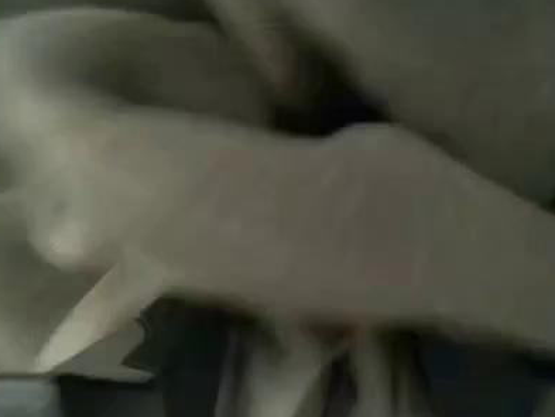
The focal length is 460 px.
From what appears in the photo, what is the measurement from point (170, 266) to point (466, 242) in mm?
49

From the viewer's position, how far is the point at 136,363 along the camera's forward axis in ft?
0.201

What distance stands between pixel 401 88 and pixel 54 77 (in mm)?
69

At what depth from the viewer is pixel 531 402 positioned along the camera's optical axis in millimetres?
62

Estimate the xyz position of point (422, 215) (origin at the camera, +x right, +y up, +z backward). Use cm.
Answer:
(2.4, -0.1, -7.5)

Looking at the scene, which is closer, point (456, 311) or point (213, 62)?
point (456, 311)

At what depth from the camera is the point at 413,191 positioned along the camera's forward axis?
0.248 feet

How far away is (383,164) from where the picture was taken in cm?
7.6

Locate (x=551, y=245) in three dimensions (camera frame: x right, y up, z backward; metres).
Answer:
(0.046, -0.006, -0.077)

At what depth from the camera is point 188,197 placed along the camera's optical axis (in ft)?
0.256

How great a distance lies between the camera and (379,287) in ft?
0.240

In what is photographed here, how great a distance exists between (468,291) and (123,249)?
58 mm

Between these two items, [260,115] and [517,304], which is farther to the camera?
[260,115]

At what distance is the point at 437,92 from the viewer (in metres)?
0.087

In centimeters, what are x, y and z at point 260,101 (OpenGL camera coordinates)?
(-0.4, 2.4, -10.4)

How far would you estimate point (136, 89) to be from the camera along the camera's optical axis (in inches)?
3.79

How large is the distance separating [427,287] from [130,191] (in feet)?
0.172

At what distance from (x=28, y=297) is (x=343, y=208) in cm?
8.9

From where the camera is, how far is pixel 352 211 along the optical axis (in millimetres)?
75
